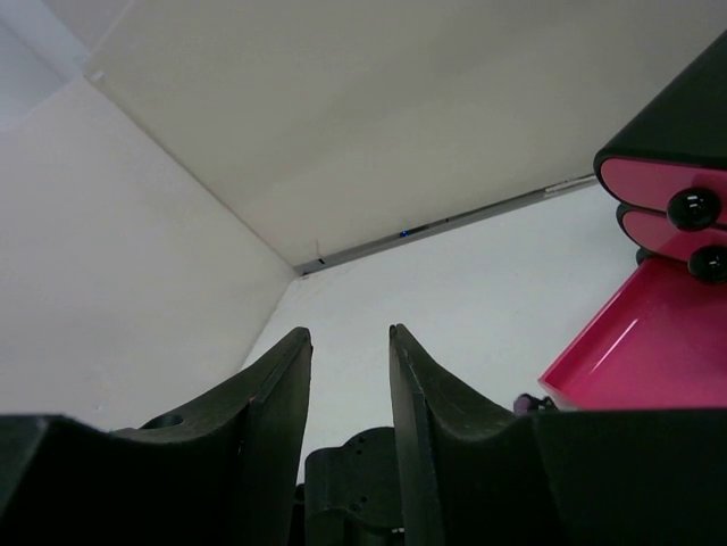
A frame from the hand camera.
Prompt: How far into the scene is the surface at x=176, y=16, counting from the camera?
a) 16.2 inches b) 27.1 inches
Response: b

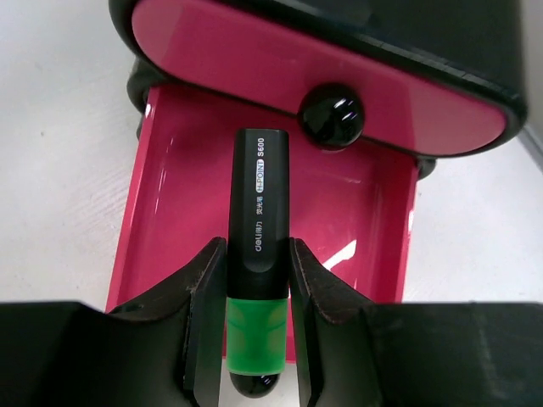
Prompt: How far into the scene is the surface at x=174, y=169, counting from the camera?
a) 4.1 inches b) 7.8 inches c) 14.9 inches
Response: b

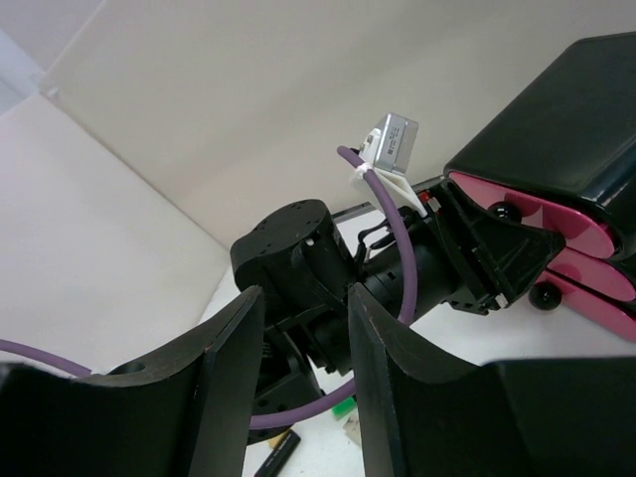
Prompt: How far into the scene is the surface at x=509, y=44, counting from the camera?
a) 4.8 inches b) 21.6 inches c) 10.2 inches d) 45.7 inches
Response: b

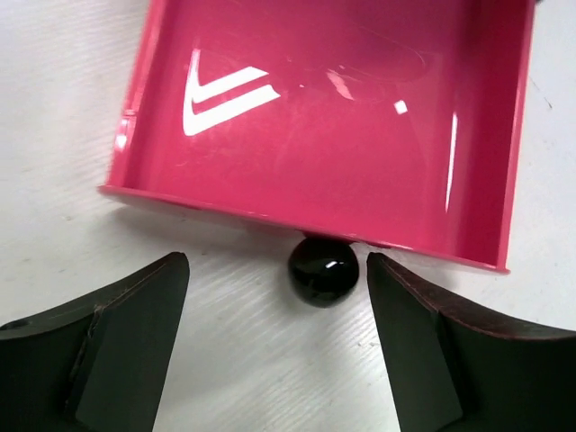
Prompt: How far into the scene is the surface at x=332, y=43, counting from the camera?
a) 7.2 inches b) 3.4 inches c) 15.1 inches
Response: a

